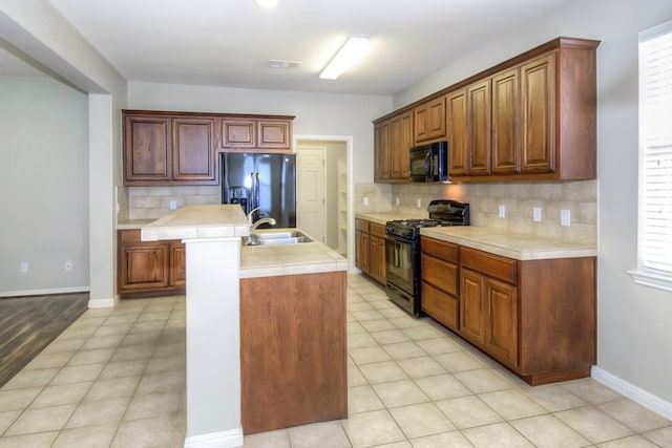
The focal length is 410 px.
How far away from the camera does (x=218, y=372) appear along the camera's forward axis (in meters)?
2.04

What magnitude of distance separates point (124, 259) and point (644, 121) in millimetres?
4941

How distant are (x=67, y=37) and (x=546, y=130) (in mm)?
3714

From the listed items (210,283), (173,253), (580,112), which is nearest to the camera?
(210,283)

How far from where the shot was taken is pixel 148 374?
291cm

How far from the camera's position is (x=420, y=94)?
5.24 metres

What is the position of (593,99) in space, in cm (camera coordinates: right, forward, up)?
(170, 270, 82)

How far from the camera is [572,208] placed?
9.55 ft

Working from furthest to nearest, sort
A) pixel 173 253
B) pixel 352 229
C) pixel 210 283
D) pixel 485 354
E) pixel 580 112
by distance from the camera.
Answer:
pixel 352 229, pixel 173 253, pixel 485 354, pixel 580 112, pixel 210 283

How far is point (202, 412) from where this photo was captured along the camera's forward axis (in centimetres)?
203

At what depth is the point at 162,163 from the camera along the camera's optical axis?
4965mm

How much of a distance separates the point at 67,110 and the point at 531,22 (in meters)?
5.13

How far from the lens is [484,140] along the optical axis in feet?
11.2

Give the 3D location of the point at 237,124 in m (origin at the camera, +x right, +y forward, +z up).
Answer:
(-1.24, 5.17, 1.26)

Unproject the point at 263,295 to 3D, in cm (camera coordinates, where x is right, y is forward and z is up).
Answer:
(-38, 213, -37)

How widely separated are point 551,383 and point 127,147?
15.9ft

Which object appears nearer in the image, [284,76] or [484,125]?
[484,125]

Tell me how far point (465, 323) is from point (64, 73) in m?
4.09

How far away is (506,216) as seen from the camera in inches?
144

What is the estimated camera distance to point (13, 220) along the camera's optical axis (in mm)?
4898

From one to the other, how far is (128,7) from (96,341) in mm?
2724

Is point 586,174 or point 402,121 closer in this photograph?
point 586,174

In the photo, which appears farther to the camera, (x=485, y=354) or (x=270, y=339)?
(x=485, y=354)
